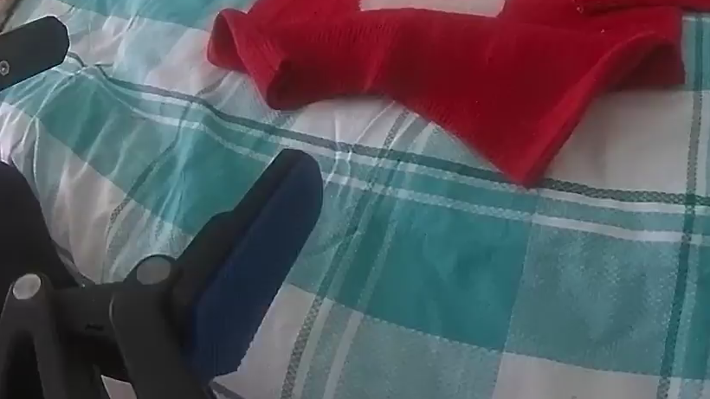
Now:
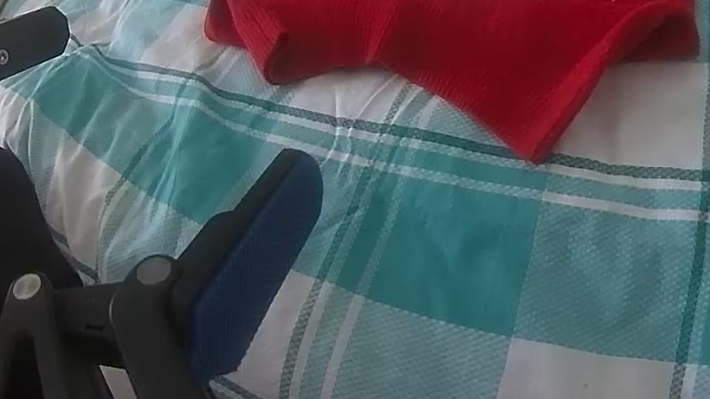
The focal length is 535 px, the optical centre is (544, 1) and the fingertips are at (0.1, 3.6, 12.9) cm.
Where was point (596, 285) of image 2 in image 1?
[583, 303]
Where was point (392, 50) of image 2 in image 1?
[390, 78]
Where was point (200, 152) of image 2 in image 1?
[204, 174]
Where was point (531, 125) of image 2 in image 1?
[523, 151]
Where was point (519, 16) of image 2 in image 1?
[512, 45]
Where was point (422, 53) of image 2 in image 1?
[419, 81]
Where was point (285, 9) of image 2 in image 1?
[286, 37]
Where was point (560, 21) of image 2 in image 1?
[551, 51]
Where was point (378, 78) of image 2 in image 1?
[377, 105]
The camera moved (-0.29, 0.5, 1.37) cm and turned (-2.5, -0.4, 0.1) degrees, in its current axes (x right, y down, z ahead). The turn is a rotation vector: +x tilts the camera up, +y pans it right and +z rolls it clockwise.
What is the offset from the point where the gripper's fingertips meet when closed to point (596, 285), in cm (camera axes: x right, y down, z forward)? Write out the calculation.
In image 1: (583, 303)
Lens distortion: too large to triangulate
Depth by eye ≈ 22.1 cm
Right of the camera ≈ 2.4 cm
Down from the camera ≈ 13.1 cm
From the fingertips = (right, down, depth) − fingertips = (2.4, 13.1, 22.1) − (0.1, 3.6, 12.9) = (2.3, 9.5, 9.2) cm
Between the fingers? no
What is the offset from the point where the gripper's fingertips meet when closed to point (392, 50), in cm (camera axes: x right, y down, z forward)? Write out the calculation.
In image 1: (390, 78)
Lens distortion: small
Corrected for the turn = (390, 78) rotated by (2.5, 0.4, -0.1) degrees = (395, 54)
Parallax in y = 54 − 50 = 4 px, too small to triangulate
Depth by eye ≈ 31.4 cm
Right of the camera ≈ -9.2 cm
Down from the camera ≈ 3.0 cm
From the fingertips = (right, down, depth) − fingertips = (-9.2, 3.0, 31.4) − (0.1, 3.6, 12.9) = (-9.3, -0.6, 18.5) cm
Between the fingers? no
